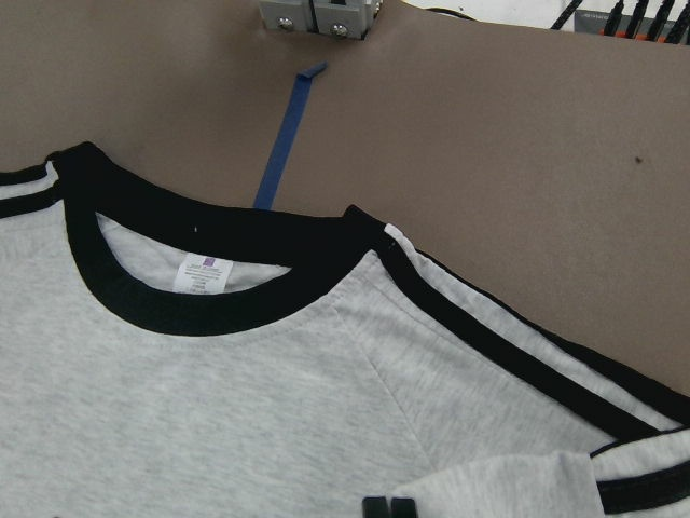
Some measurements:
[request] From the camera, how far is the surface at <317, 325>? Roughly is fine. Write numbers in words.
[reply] Nine inches.
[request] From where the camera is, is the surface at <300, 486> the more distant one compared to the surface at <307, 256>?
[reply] Nope.
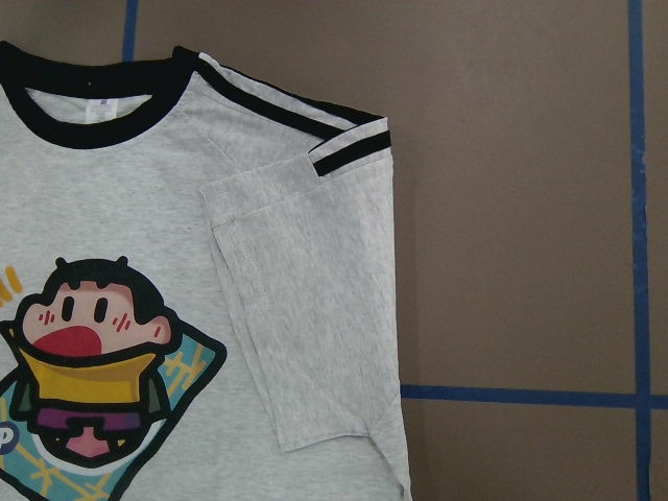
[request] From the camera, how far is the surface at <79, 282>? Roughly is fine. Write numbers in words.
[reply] Fifteen inches.
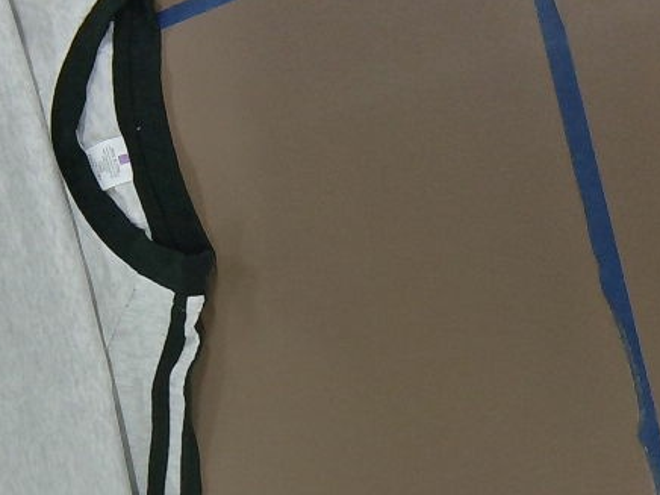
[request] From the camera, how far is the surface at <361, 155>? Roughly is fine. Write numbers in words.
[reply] Fourteen inches.
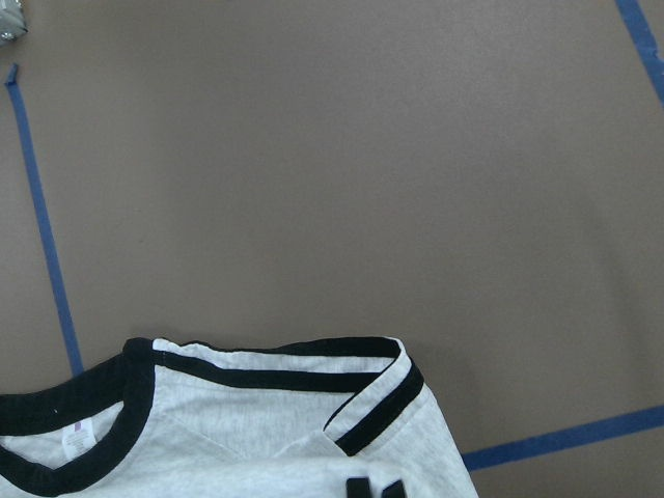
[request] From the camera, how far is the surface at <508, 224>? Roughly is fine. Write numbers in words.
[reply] Eleven inches.
